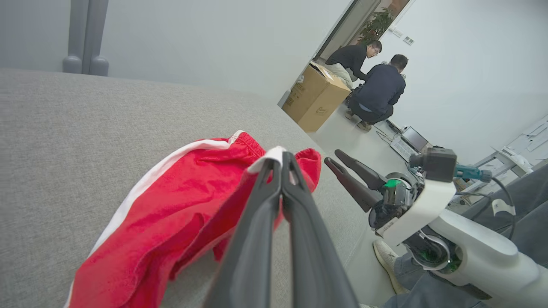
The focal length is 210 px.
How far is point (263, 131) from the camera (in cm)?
47.8
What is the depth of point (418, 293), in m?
0.576
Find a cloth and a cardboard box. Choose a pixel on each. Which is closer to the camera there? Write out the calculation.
Cloth: pixel (377, 94), depth ≈ 212.9 cm
Cardboard box: pixel (317, 96), depth ≈ 121.6 cm
Depths: 121.6 < 212.9
Answer: cardboard box
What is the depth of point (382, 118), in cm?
227.7
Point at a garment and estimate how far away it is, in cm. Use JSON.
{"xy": [349, 56], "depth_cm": 268.7}
